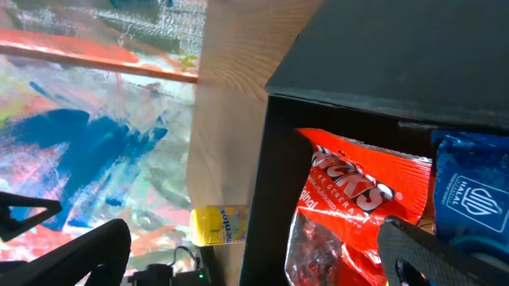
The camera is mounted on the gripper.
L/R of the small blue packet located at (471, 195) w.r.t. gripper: Right
